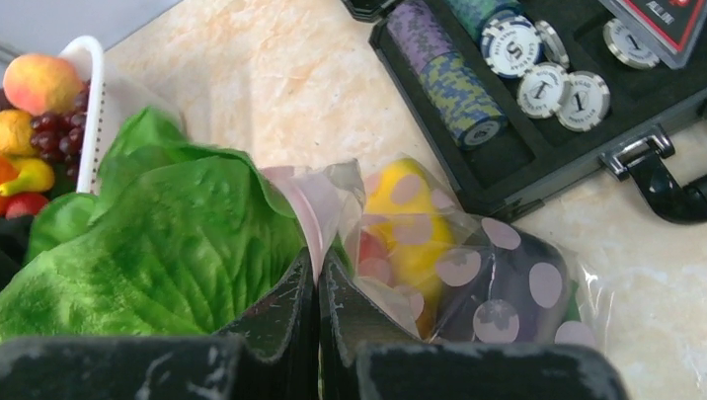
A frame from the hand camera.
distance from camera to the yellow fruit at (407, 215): 29.8 centimetres
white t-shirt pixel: not in view
